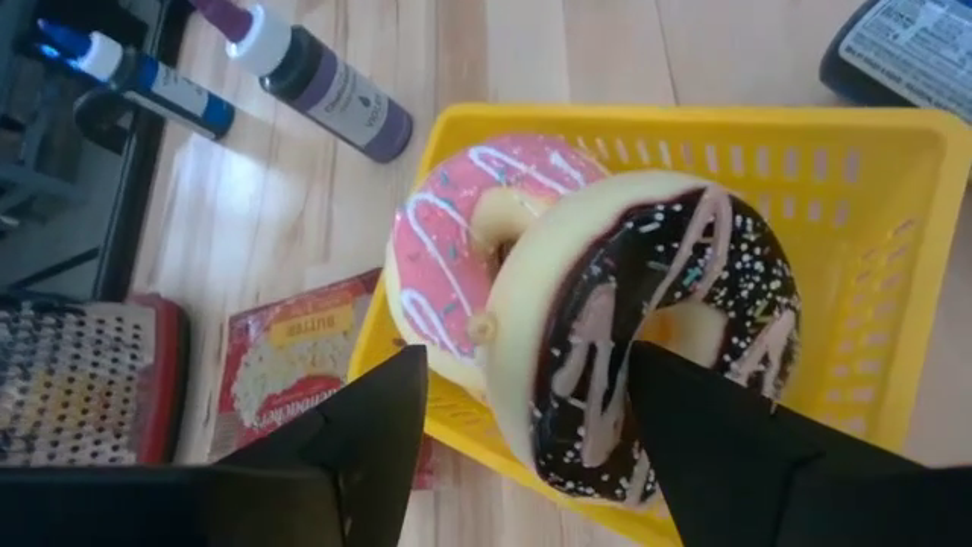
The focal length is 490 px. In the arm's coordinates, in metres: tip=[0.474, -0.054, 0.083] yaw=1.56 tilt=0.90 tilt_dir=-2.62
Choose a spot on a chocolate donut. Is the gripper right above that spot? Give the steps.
Chocolate donut: pixel (602, 289)
Spot straight below the gripper: (534, 364)
Offset right in the image: about 0.020 m
Offset up in the image: about 0.011 m
Image right, in the arm's axes = (cos(yaw), sin(yaw)) = (cos(1.56), sin(1.56)) = (0.011, 1.000)
Image up, in the arm's axes = (-sin(yaw), cos(yaw)) = (-1.000, 0.011)
Move = offset right * image right + offset up * image up = 0.020 * (0.011, 1.000) + 0.011 * (-1.000, 0.011) = (-0.011, 0.020) m
Goal = tip + move = (0.474, -0.054) + (-0.011, 0.020) = (0.463, -0.034) m
Distance to move = sqrt((-0.011)^2 + 0.020^2) = 0.023 m
Lined up (within 0.02 m)? 0.023 >= 0.02, so no
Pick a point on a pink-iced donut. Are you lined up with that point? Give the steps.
Pink-iced donut: pixel (454, 260)
Spot straight below the gripper: (534, 364)
Offset right in the image: about -0.032 m
Offset up in the image: about 0.038 m
Image right, in the arm's axes = (cos(yaw), sin(yaw)) = (cos(1.56), sin(1.56)) = (0.011, 1.000)
Image up, in the arm's axes = (-sin(yaw), cos(yaw)) = (-1.000, 0.011)
Move = offset right * image right + offset up * image up = -0.032 * (0.011, 1.000) + 0.038 * (-1.000, 0.011) = (-0.038, -0.032) m
Goal = tip + move = (0.474, -0.054) + (-0.038, -0.032) = (0.436, -0.086) m
Distance to move = sqrt((-0.038)^2 + (-0.032)^2) = 0.050 m
Lined up (within 0.02 m)? 0.050 >= 0.02, so no
